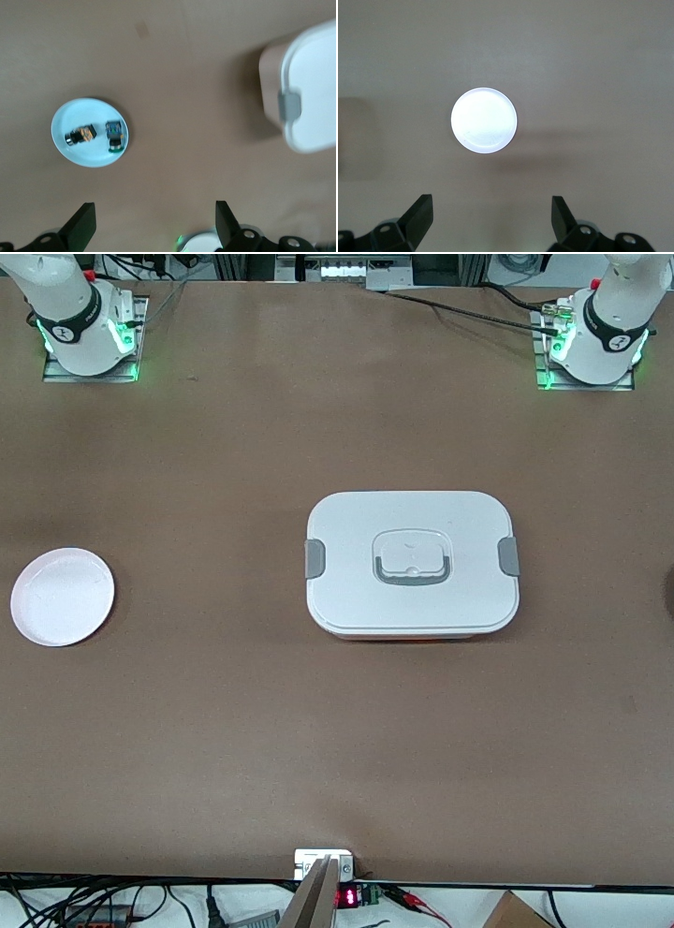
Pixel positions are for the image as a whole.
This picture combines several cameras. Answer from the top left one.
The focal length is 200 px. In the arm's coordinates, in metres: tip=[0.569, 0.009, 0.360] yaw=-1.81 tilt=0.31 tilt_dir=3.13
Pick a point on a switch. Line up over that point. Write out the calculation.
Switch: pixel (80, 135)
Spot straight below the gripper: (153, 97)
Error right in the image ≈ -0.184 m
Error up in the image ≈ -0.081 m
Image right, in the arm's axes = (cos(yaw), sin(yaw)) = (cos(-1.81), sin(-1.81)) = (-0.237, -0.972)
Image up, in the arm's axes = (-sin(yaw), cos(yaw)) = (0.972, -0.237)
Move = error right * image right + error up * image up = -0.184 * (-0.237, -0.972) + (-0.081) * (0.972, -0.237) = (-0.035, 0.198) m
New position = tip + move = (0.569, 0.009) + (-0.035, 0.198) = (0.534, 0.207) m
Length of the move = sqrt((-0.035)^2 + 0.198^2) = 0.201 m
Lined up before moving (within 0.02 m)? 0.201 >= 0.02, so no
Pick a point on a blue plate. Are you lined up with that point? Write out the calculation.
Blue plate: pixel (90, 152)
Spot straight below the gripper: (153, 97)
Error right in the image ≈ -0.178 m
Error up in the image ≈ -0.143 m
Image right, in the arm's axes = (cos(yaw), sin(yaw)) = (cos(-1.81), sin(-1.81)) = (-0.237, -0.972)
Image up, in the arm's axes = (-sin(yaw), cos(yaw)) = (0.972, -0.237)
Move = error right * image right + error up * image up = -0.178 * (-0.237, -0.972) + (-0.143) * (0.972, -0.237) = (-0.097, 0.207) m
New position = tip + move = (0.569, 0.009) + (-0.097, 0.207) = (0.472, 0.216) m
Length of the move = sqrt((-0.097)^2 + 0.207^2) = 0.229 m
Lined up (within 0.02 m)? 0.229 >= 0.02, so no
